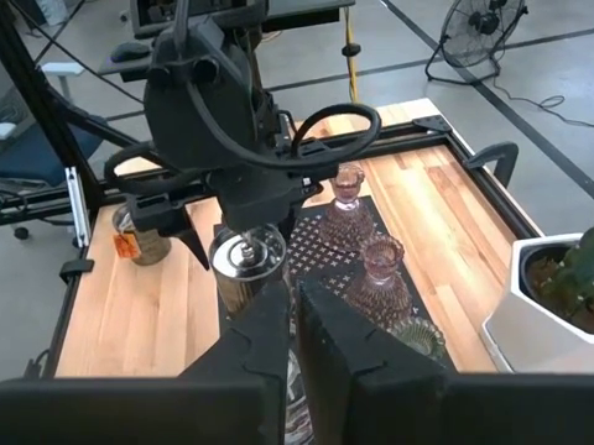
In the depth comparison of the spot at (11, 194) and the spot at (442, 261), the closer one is the spot at (442, 261).
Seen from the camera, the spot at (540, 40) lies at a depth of 119.3 inches.
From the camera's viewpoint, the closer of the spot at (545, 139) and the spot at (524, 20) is the spot at (545, 139).
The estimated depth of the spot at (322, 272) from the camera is 18.7 inches.
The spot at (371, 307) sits 16.0 inches from the camera.
